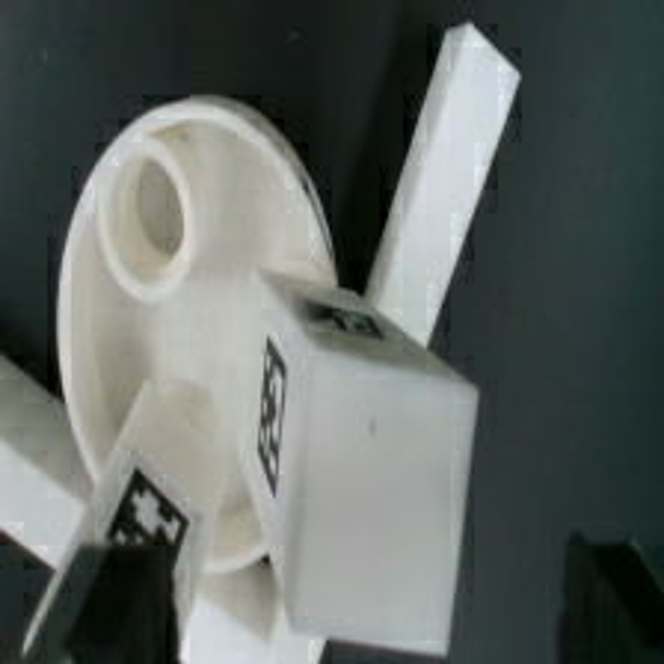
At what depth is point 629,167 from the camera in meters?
0.194

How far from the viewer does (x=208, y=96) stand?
183mm

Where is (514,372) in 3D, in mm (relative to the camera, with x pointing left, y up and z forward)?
(-78, -11, 207)

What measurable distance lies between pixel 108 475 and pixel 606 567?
0.135 m

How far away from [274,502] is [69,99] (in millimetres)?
131

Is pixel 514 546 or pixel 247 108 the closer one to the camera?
pixel 247 108

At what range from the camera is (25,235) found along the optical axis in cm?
18.9

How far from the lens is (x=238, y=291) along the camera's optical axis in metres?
0.191

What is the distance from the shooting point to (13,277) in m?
0.192

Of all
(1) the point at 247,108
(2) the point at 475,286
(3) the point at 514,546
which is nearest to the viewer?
(1) the point at 247,108

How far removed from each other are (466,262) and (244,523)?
0.112m

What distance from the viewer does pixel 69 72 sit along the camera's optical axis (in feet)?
0.591

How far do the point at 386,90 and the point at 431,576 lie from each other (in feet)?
0.387

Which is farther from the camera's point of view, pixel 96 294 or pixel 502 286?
pixel 502 286

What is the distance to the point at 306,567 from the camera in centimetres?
9.9

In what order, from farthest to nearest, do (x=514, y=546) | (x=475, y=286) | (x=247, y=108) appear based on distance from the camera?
(x=514, y=546) > (x=475, y=286) > (x=247, y=108)

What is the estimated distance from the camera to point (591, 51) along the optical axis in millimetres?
186

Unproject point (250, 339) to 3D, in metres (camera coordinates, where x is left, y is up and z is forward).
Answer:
(0.028, -0.002, 0.151)

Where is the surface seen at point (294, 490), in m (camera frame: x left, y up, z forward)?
(0.009, -0.020, 0.103)

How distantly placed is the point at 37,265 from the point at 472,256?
0.590 feet

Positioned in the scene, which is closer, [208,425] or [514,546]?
[208,425]

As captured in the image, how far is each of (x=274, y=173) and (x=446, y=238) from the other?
0.066 meters

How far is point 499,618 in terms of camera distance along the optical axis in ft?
0.746
